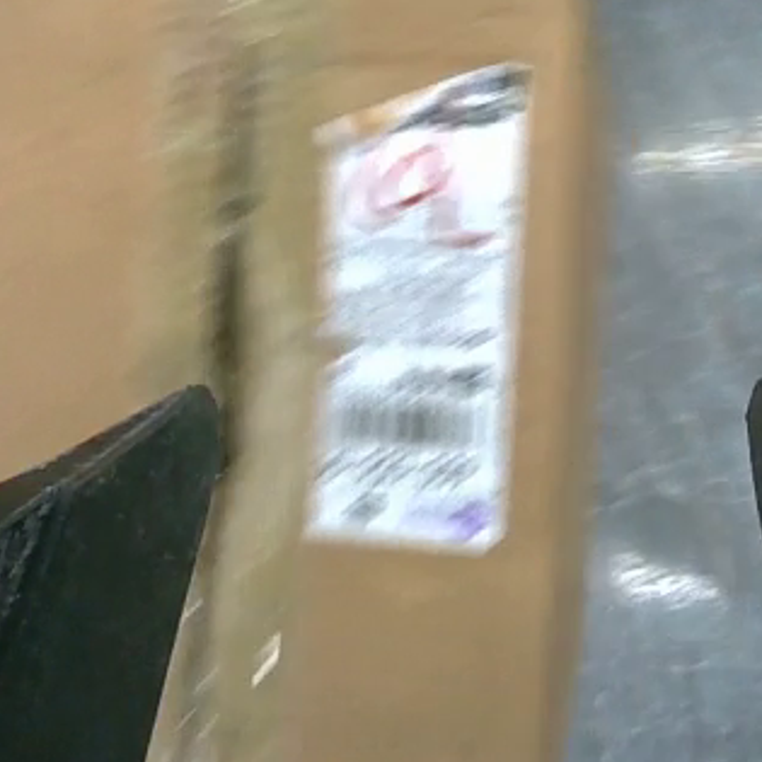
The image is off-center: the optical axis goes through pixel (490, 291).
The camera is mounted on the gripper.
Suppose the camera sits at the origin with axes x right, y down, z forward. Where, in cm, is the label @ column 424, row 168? (-1.8, -3.4, 25.9)
